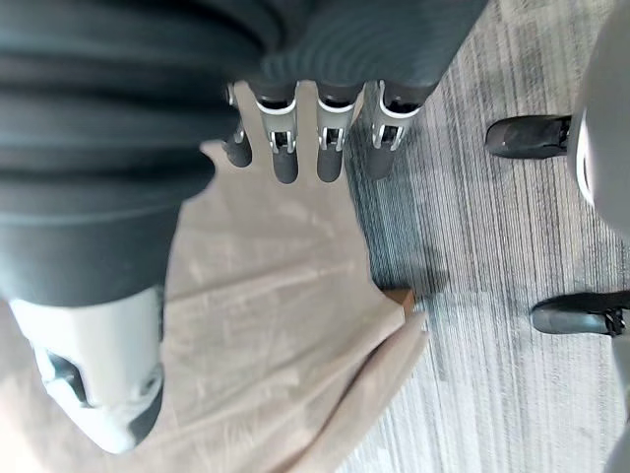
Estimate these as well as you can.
more distant: point x=238, y=25 or point x=527, y=441: point x=527, y=441
viewer distance to point x=146, y=275: 6.3 centimetres
point x=527, y=441 ↔ point x=406, y=52 distance: 84.1 centimetres
point x=365, y=67 depth value: 7.1 centimetres
larger camera distance point x=552, y=239 or point x=406, y=52: point x=552, y=239
point x=189, y=190 camera range: 6.2 centimetres
real distance point x=189, y=190 to point x=146, y=275: 2.0 centimetres
